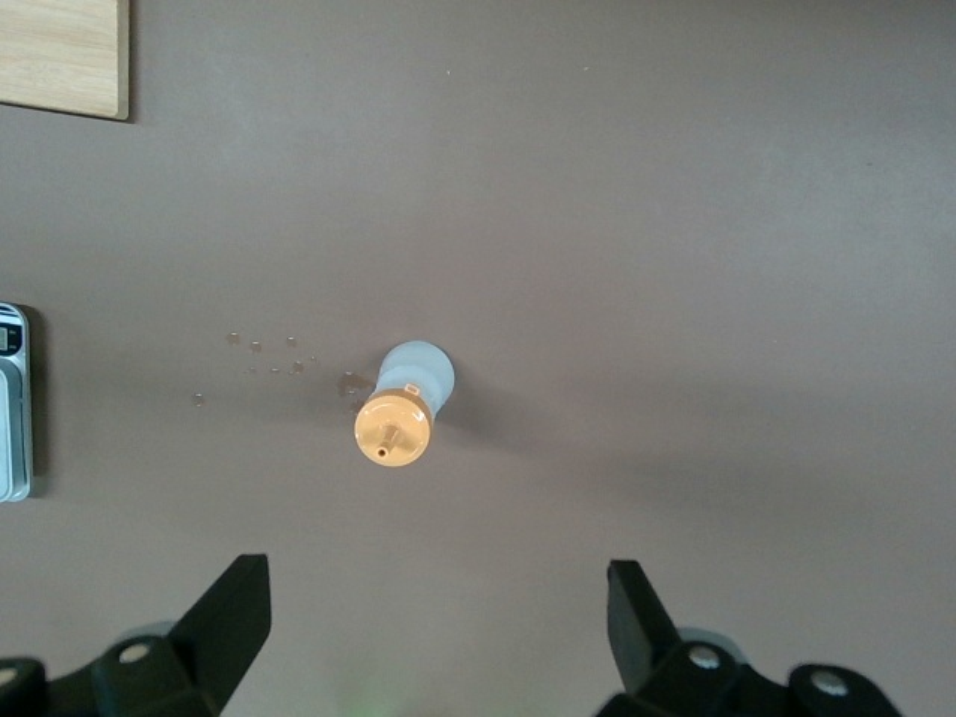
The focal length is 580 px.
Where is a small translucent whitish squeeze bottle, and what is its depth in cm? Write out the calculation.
Position in the image: (416, 377)
Opposite edges: (374, 389), (434, 418)
Size in pixels = √((434 − 374)² + (418 − 389)²) = 67 px
Real size ≈ 4.8 cm
Distance from the camera = focal length × real size / size in pixels = 580 × 4.8 / 67 = 41.6 cm
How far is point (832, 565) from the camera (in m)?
0.593
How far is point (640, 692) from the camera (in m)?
0.094
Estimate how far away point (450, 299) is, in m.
0.542
